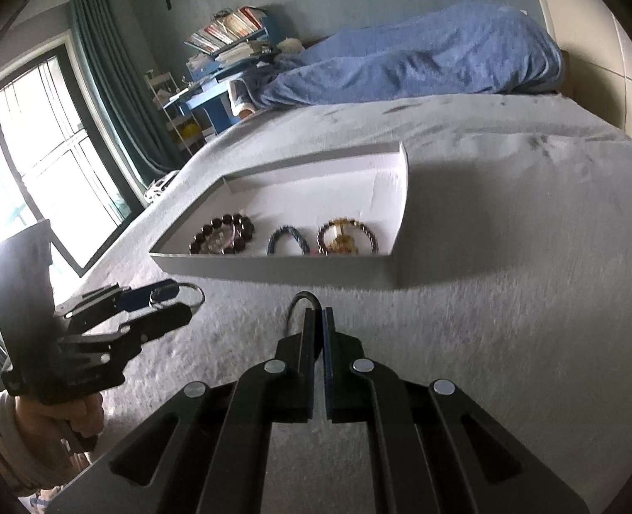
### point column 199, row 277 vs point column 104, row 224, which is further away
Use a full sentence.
Comparing how far point column 199, row 277 and point column 104, row 224 are from the camera, the farther is point column 104, row 224.

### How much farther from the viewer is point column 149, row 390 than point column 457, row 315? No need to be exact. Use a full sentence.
Relative to the camera, point column 149, row 390 is deeper than point column 457, row 315 by 23 mm.

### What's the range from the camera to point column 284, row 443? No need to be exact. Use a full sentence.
In camera coordinates, point column 284, row 443 has a depth of 115 mm.

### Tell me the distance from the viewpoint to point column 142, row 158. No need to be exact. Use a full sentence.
From the lens, point column 142, row 158 is about 1582 mm away.

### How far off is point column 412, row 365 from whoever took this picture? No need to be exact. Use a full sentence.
Point column 412, row 365 appears at a camera distance of 130 mm.

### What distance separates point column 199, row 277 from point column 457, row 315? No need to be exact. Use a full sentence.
Taking depth into account, point column 199, row 277 and point column 457, row 315 are 250 mm apart.

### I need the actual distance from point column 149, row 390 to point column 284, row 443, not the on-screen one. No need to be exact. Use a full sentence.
In the real scene, point column 149, row 390 and point column 284, row 443 are separated by 136 mm, point to point.

